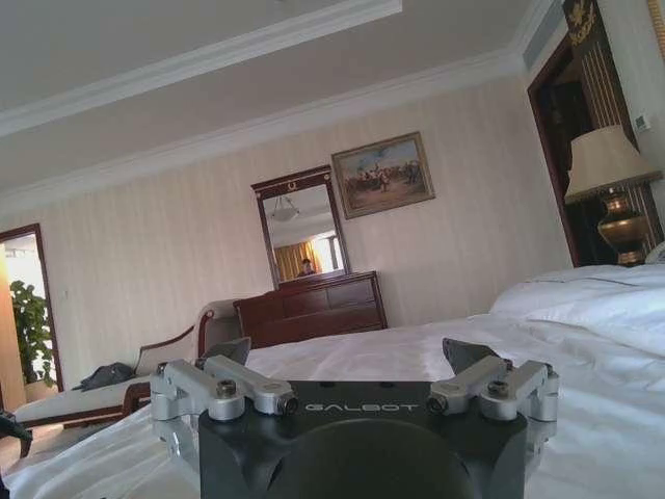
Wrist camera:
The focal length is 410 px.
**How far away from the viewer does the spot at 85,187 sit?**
385.7 cm from the camera.

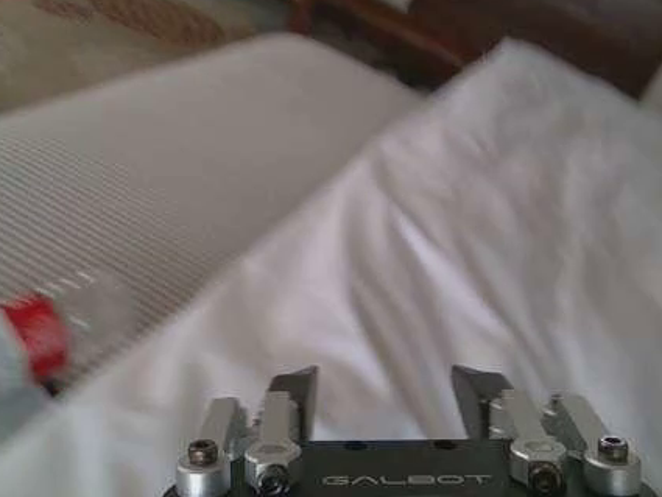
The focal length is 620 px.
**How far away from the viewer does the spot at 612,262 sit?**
59.7 cm from the camera.

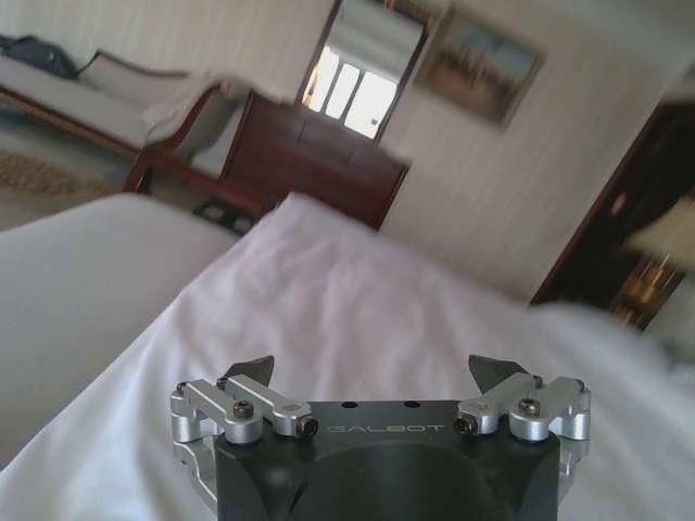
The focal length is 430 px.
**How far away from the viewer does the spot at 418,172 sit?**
322.0 cm from the camera.

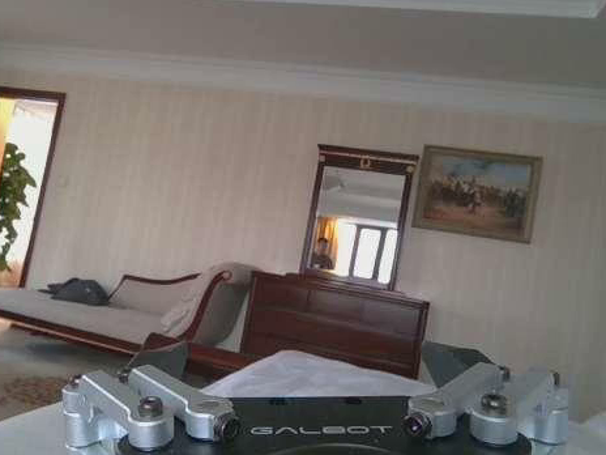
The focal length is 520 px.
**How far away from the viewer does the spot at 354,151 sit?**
363.3 cm from the camera.

